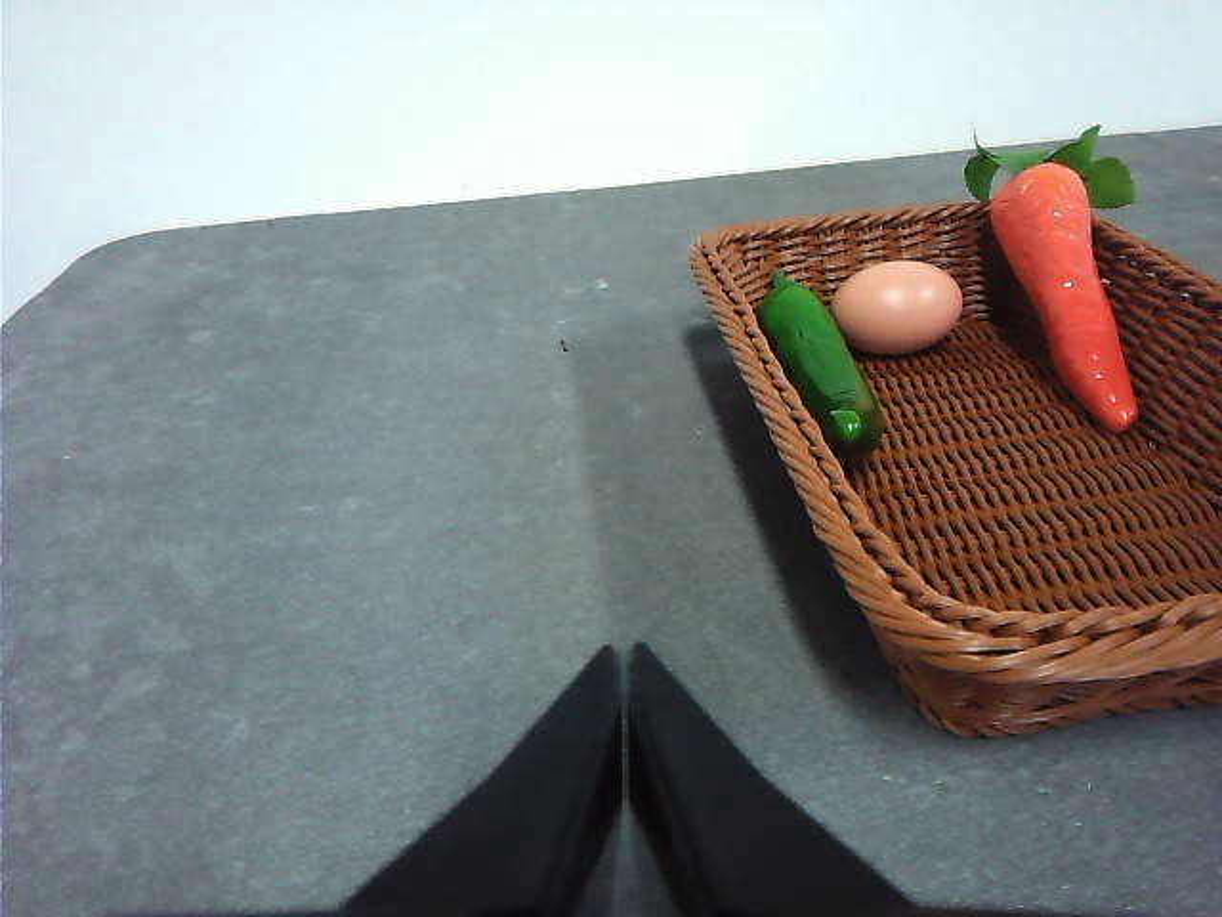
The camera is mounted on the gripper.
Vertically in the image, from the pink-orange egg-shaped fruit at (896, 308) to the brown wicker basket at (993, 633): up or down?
down
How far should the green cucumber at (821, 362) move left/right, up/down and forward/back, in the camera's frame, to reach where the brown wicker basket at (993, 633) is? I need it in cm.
0.3 right, 8.0 down and 16.0 back
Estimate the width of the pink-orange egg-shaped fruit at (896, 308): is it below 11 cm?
Yep.
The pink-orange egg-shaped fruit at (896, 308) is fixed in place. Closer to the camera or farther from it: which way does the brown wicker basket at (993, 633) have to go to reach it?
farther
